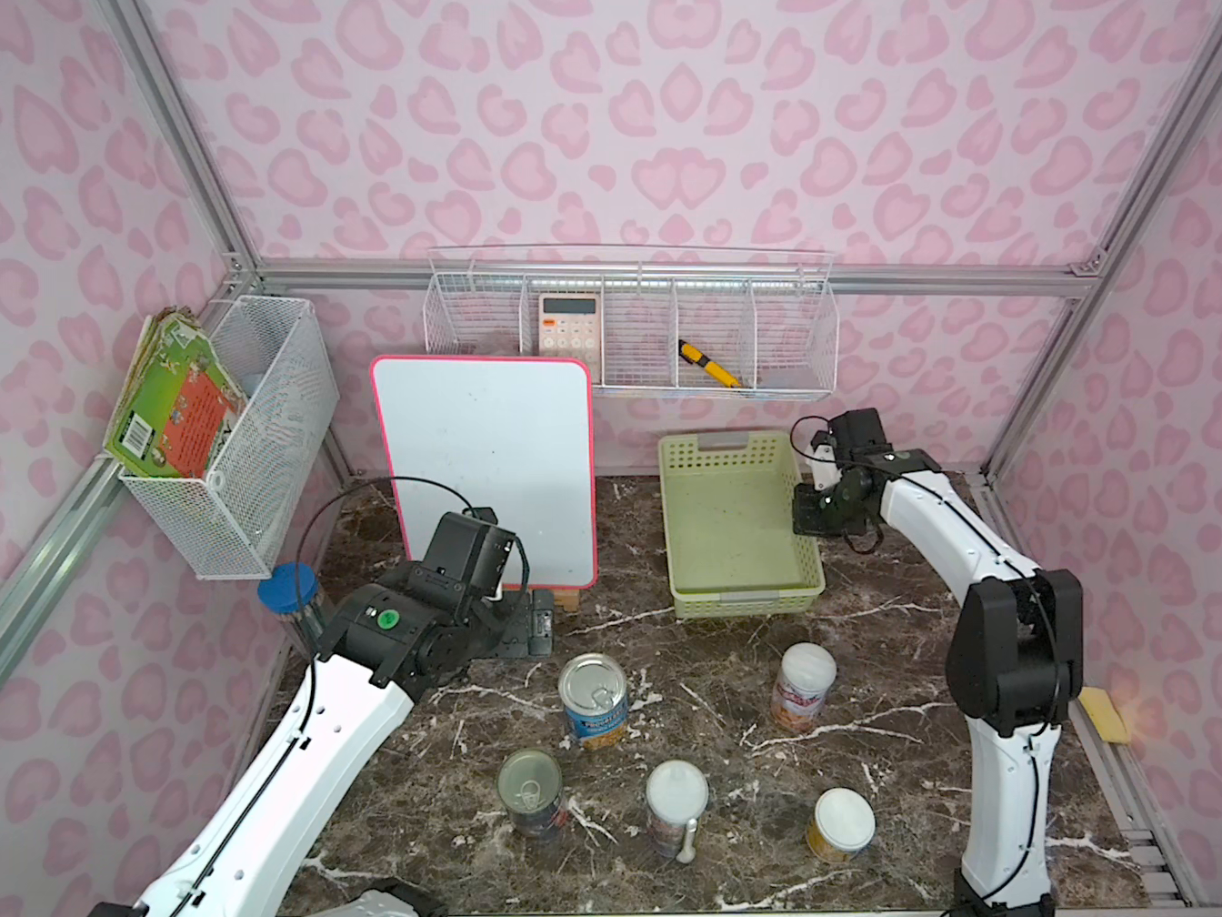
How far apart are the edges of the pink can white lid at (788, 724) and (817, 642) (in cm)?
12.1
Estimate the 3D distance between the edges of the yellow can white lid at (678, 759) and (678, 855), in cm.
12.3
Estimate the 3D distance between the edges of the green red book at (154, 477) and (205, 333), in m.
0.174
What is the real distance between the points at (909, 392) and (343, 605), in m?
0.982
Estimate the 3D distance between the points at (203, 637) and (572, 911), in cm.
58.9
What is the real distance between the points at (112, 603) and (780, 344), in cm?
93.3
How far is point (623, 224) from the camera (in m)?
0.937
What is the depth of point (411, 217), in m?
0.929
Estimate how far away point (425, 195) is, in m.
0.903
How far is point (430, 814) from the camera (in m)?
0.860
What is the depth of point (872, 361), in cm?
110.2
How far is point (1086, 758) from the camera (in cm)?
89.6
